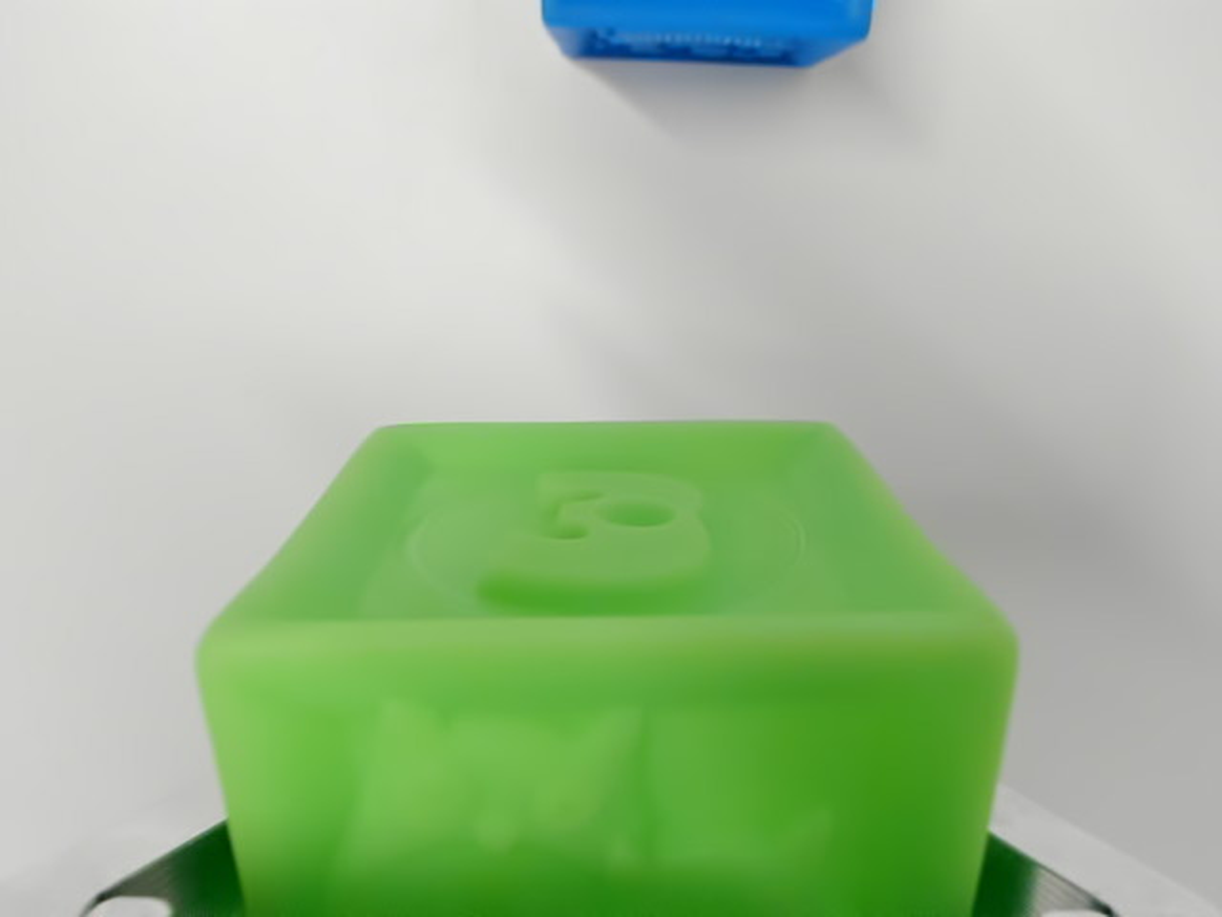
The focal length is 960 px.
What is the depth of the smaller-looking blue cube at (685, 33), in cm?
16.2
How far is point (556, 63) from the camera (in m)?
0.207
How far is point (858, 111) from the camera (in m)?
0.209
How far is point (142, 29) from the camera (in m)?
0.204
